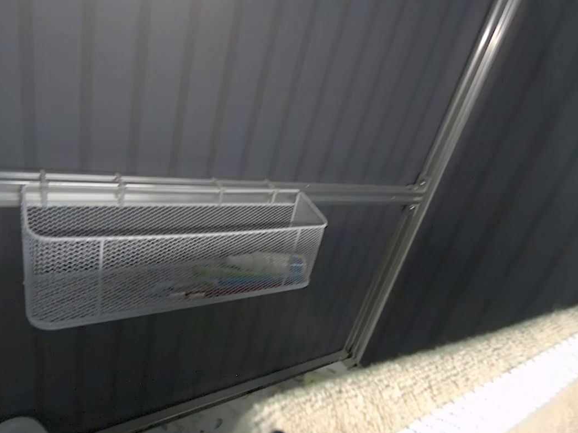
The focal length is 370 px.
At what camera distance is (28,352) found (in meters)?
0.509

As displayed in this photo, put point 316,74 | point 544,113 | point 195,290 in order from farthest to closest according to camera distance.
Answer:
1. point 544,113
2. point 316,74
3. point 195,290

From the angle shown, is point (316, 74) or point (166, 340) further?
point (166, 340)

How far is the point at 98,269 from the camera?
38.1cm

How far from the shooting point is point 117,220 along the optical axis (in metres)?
0.479

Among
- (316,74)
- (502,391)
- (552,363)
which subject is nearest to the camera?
(502,391)

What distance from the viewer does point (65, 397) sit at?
1.912ft

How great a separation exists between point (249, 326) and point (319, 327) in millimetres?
236

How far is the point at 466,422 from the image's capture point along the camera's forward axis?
13.2cm

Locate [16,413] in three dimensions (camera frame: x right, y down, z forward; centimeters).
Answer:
(-43.4, 29.3, 54.2)

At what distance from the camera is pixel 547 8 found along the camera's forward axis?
70.8cm

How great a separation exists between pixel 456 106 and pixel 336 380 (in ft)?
2.663

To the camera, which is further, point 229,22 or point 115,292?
point 229,22

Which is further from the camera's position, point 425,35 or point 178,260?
point 425,35

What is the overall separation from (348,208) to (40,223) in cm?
55.3

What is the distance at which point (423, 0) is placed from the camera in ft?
2.127

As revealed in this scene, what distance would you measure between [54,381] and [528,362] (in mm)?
650

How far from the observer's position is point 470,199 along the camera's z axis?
2.667 feet

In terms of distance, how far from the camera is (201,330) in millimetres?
697

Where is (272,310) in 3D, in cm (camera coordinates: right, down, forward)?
(-3.9, 19.4, 79.7)

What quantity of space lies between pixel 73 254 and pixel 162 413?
48.9 centimetres

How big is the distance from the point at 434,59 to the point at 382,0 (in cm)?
18.4

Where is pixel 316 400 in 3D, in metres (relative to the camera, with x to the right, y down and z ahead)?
(0.008, 0.050, 0.106)
